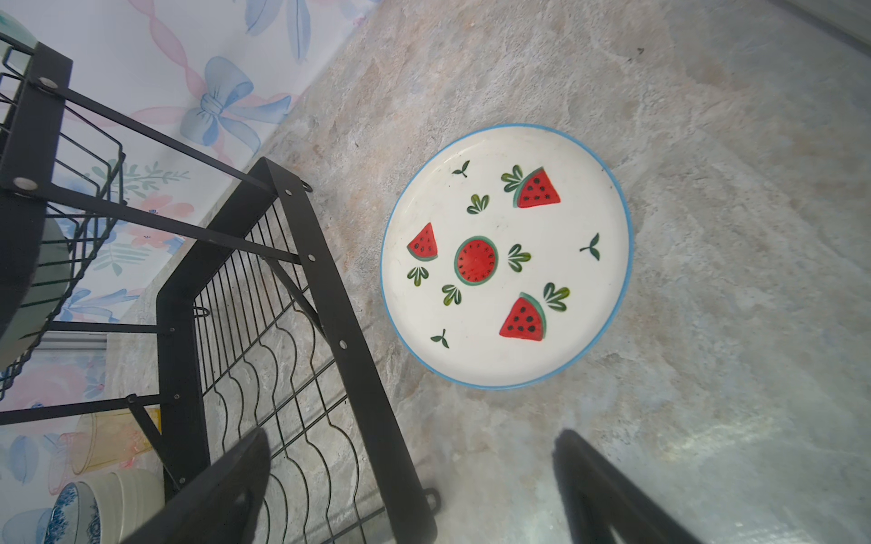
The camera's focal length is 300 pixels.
the cream plate width (real) (mm) ... 204
range to the cream plate (mm) ... 254
